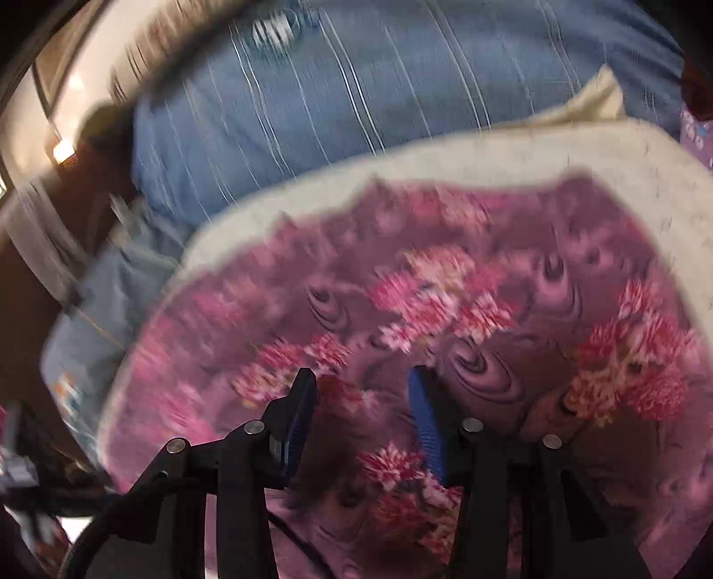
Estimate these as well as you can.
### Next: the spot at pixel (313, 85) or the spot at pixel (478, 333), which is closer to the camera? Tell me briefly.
Going with the spot at pixel (478, 333).

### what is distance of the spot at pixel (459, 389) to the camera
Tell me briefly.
11.4 centimetres from the camera.

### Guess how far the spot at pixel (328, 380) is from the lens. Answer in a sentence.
It's roughly 13.7 centimetres from the lens.

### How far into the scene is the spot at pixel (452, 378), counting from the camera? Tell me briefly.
11.9 centimetres or so.

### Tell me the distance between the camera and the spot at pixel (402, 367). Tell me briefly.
Roughly 13.1 centimetres from the viewpoint.

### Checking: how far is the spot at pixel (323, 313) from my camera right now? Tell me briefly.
Maybe 16.8 centimetres.

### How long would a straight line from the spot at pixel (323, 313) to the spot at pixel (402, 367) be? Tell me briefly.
6.1 centimetres or so.

